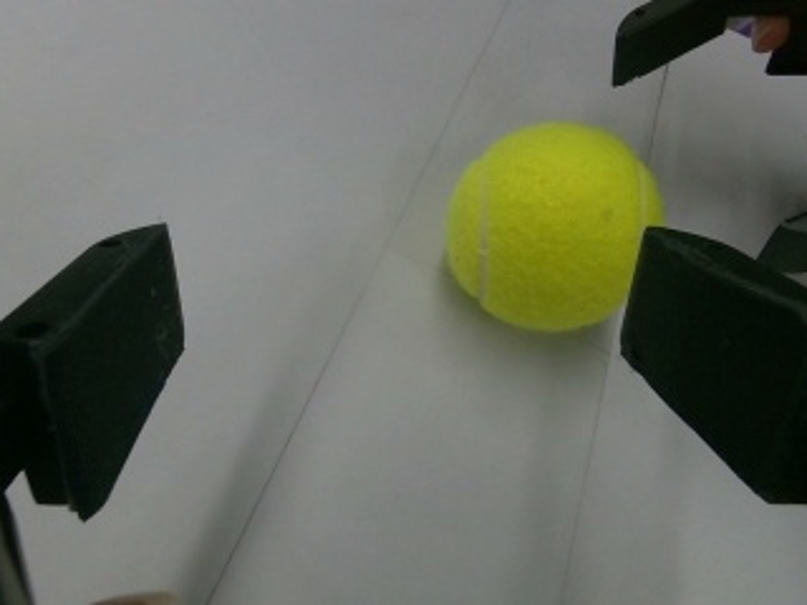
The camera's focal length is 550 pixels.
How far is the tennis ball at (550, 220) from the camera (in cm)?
16.4
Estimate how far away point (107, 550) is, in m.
0.140
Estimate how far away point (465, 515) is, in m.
0.164
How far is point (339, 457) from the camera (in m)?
0.164
